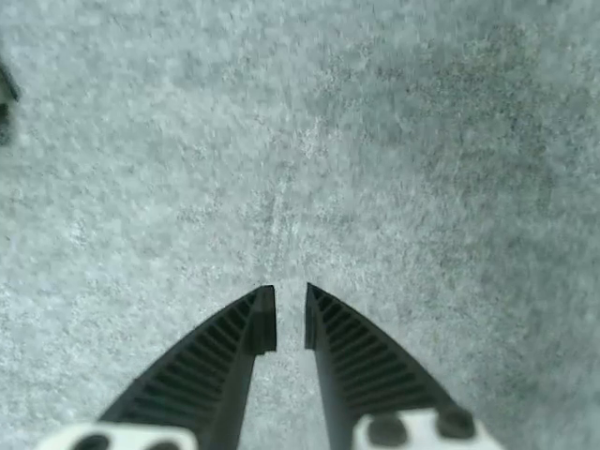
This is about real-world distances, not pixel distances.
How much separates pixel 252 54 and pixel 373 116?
0.07 meters

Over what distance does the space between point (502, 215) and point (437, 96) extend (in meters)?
0.07

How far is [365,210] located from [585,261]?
124 millimetres

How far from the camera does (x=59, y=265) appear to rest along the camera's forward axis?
0.24m

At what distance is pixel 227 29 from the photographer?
0.707 feet

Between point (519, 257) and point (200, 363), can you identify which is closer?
point (200, 363)

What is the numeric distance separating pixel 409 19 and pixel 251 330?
0.579 ft

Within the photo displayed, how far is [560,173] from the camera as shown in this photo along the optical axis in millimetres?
223

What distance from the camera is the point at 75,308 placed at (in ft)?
0.82

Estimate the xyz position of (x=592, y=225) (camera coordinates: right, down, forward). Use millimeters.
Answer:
(158, 0, 229)

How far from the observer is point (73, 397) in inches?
10.32

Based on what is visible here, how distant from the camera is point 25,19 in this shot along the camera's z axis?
0.716ft

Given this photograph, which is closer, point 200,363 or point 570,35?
point 200,363

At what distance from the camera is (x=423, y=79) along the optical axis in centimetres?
21.7

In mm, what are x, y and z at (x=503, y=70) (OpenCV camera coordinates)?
(104, -78, 214)

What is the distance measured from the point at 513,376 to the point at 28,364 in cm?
29.0

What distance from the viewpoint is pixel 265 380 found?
25.4 cm

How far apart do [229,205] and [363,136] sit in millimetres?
82

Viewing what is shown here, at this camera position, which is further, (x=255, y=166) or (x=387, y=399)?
(x=255, y=166)

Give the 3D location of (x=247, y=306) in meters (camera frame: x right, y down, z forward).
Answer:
(-0.015, 0.023, 0.122)

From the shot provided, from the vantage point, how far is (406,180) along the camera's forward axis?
22.7cm
